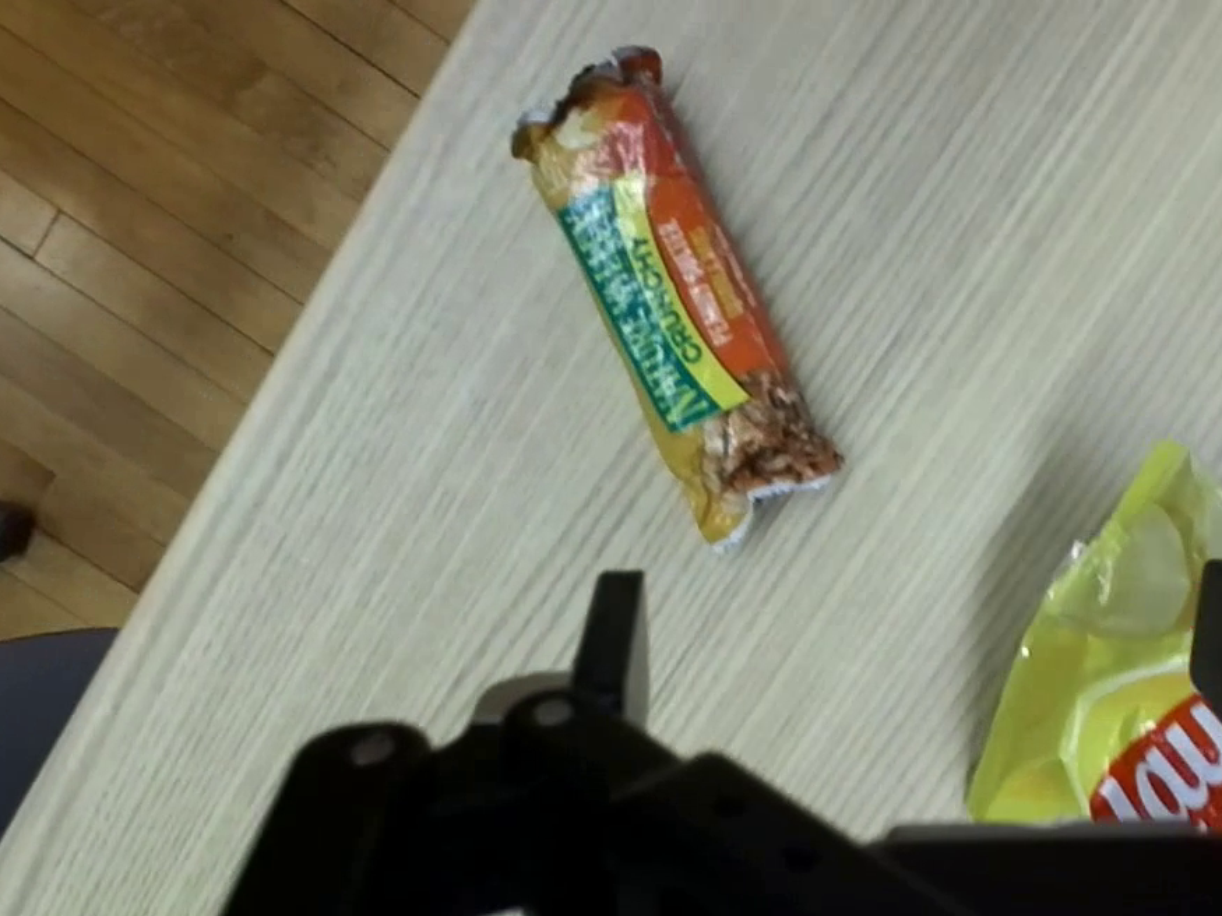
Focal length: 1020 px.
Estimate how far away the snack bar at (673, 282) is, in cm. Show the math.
Physical span ≈ 12.2 cm
Edge pixels: (573, 79), (778, 495)
Apparent span = √((778 - 573)² + (495 - 79)²) = 464 px
Depth = focal length × physical span / apparent span = 1020 × 12.2 / 464 = 26.8 cm
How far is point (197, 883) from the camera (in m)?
0.324
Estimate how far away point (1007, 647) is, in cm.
30.7
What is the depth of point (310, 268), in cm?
105.0
